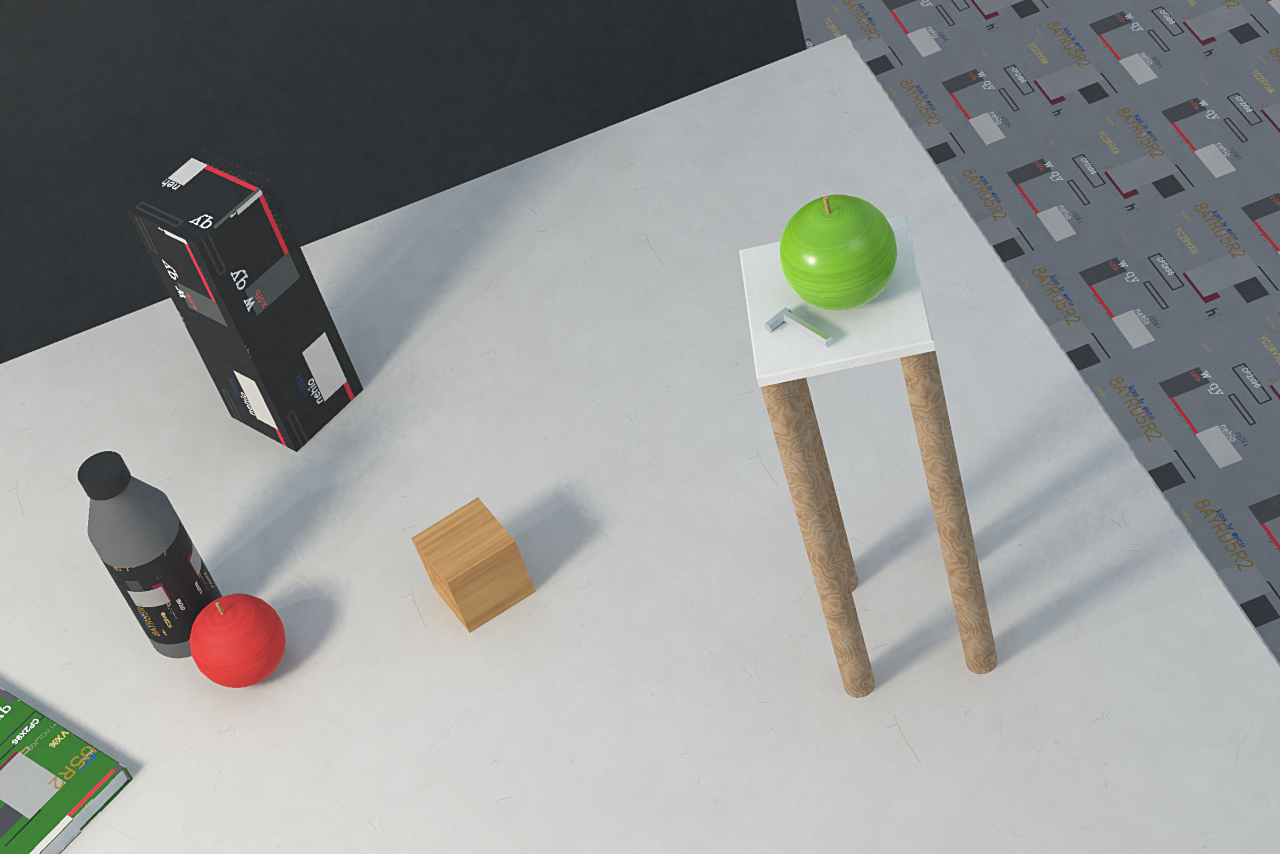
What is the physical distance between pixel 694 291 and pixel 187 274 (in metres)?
0.359

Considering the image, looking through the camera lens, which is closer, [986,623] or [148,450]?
[986,623]

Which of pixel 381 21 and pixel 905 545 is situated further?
pixel 381 21

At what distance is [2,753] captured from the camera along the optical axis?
1553 mm

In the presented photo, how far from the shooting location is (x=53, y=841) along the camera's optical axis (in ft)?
4.914

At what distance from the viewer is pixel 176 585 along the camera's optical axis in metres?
1.550

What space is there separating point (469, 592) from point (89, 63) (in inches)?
25.55

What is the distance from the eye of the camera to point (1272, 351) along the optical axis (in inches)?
100.64

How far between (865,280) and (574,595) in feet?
1.307

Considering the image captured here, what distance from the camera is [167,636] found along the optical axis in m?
1.577

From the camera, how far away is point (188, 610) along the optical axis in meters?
1.567

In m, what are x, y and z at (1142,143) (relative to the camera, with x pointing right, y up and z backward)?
(0.587, 0.331, -2.826)

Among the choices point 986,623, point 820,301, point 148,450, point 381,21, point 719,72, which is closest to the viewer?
point 820,301

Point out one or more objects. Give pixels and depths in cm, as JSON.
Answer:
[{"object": "box", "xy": [247, 298], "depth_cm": 161.5}, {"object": "bottle", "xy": [146, 552], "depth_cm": 152.2}]

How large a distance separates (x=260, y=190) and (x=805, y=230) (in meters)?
0.488

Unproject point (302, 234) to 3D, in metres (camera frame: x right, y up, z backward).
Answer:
(-0.293, 0.167, -2.096)

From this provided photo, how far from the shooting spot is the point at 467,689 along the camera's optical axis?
1519mm

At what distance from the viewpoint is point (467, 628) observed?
154.7cm
